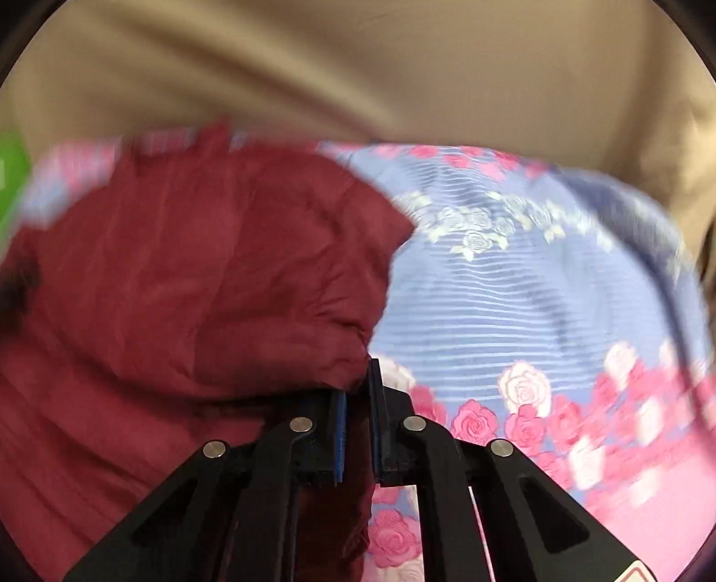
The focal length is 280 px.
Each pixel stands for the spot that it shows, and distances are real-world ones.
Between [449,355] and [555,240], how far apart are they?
15.0 centimetres

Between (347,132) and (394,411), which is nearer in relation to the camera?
(394,411)

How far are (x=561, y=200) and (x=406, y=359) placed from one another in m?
0.236

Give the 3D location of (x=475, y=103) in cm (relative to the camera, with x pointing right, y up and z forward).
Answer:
(11.9, 19.5, 22.3)

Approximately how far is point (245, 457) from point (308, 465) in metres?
0.018

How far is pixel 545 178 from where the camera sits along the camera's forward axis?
245mm

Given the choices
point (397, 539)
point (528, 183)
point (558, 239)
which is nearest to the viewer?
point (397, 539)

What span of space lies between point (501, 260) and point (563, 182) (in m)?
0.168

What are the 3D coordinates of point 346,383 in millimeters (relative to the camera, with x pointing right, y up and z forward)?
(-4, -36, 105)

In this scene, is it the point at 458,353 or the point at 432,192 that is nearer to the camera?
the point at 458,353

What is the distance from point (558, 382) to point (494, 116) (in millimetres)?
264

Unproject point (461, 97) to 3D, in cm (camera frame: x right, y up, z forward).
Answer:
(10.3, 19.6, 21.7)

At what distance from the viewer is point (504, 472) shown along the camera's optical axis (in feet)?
0.170

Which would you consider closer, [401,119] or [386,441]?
[386,441]

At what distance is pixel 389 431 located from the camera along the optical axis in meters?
0.075

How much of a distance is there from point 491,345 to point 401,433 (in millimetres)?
111

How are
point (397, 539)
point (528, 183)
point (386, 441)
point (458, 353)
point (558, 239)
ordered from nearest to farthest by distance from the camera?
point (386, 441) < point (397, 539) < point (458, 353) < point (558, 239) < point (528, 183)

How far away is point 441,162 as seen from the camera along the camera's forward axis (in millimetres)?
258

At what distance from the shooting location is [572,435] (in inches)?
4.77

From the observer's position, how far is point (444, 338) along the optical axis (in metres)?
0.162

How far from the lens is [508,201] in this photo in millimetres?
226

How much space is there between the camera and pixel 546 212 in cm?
21.4

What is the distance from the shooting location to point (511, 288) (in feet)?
0.595
